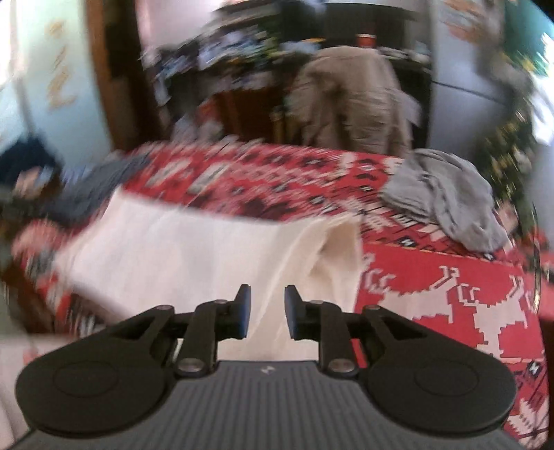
Let me know the depth of the red cloth at x=450, y=294. (in metres) Tell me briefly.
Answer:
It's about 0.221 m away.
From the camera's viewpoint, is the spot at x=462, y=289 closer in than the spot at x=414, y=90? Yes or no?
Answer:
Yes.
Which of these is closer to the viewer: the spot at x=226, y=35 or the spot at x=449, y=49? Tell me briefly.
Answer:
The closer one is the spot at x=449, y=49.
Which one is more distant from the lens: the spot at x=325, y=19 or the spot at x=246, y=356? Tell me briefly.
Answer:
The spot at x=325, y=19 is farther.
